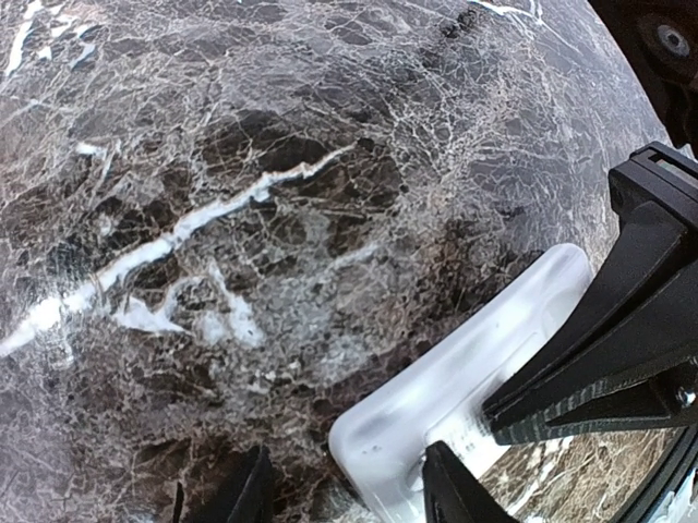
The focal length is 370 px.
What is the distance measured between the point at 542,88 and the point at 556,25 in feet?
0.285

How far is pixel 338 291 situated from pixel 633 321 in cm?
8.6

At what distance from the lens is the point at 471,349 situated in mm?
112

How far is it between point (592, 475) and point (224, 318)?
0.208 meters

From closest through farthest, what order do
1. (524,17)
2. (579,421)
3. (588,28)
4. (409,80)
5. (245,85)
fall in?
(579,421), (245,85), (409,80), (524,17), (588,28)

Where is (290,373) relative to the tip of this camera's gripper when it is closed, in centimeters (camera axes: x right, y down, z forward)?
(-1.7, -2.1, 1.6)

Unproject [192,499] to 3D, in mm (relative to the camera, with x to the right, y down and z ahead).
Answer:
(-45, 72, 92)

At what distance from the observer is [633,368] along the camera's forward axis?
6.8 cm

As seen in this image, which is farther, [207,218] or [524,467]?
[524,467]

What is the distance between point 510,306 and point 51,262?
14.9 cm

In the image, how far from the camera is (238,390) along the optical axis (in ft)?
0.335

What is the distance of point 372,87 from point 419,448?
12.6 centimetres

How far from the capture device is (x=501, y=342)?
11.3 centimetres

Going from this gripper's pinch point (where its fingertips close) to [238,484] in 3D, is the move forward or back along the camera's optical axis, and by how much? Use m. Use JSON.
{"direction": "back", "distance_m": 0.022}

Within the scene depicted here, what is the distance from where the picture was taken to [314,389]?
110 millimetres

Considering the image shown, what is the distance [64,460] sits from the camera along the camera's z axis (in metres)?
0.080

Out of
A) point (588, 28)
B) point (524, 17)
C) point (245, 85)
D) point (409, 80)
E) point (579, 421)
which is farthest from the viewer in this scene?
point (588, 28)

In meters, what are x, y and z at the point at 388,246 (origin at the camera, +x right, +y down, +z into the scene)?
(0.016, -0.005, 0.125)

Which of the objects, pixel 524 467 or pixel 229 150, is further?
pixel 524 467

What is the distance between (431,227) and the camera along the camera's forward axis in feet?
0.432

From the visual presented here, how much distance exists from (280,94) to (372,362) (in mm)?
95

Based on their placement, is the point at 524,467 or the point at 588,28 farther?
the point at 588,28

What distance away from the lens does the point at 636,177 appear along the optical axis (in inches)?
3.56

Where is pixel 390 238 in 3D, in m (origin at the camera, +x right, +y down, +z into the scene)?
(0.017, -0.008, 0.126)

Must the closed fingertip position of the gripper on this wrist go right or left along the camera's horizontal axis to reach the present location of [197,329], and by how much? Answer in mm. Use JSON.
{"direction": "left", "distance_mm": 43}

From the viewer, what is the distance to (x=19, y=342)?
0.264 feet

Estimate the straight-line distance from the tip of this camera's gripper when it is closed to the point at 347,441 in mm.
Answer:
6
